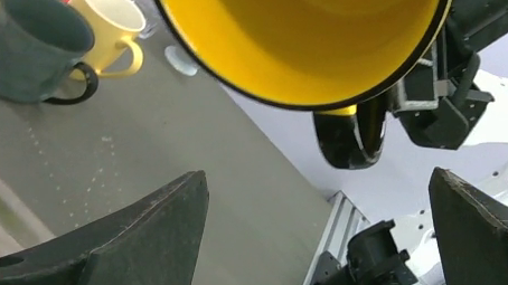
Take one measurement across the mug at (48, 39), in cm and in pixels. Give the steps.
Physical size ≈ 11.5 cm
Opposite edges: (14, 100), (69, 5)
Size in pixels = √((69 - 14)² + (100 - 5)²) = 110 px
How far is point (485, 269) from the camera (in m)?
0.10
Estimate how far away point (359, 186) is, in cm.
89.3
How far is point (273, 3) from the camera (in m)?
0.16
